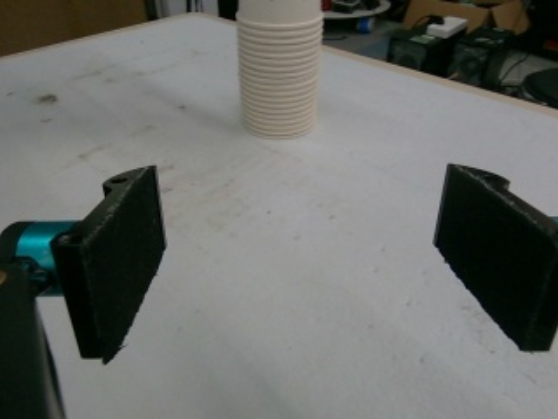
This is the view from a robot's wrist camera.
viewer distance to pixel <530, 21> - 228.2 centimeters
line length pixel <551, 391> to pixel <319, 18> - 28.6 centimeters
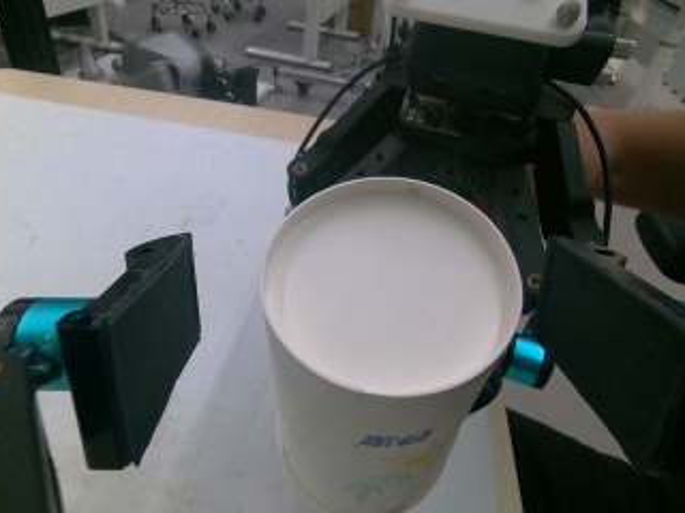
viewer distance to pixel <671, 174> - 27.4 centimeters
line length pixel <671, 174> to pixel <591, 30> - 18.2 centimeters
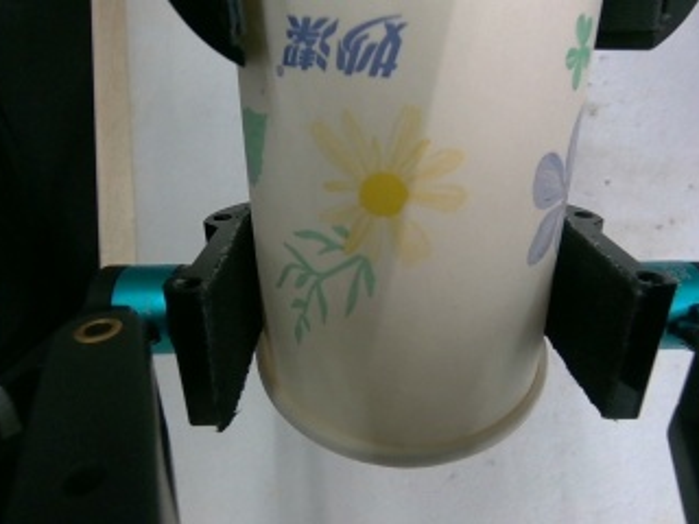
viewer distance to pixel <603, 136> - 19.4 centimeters
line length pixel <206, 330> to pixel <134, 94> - 14.0 centimeters
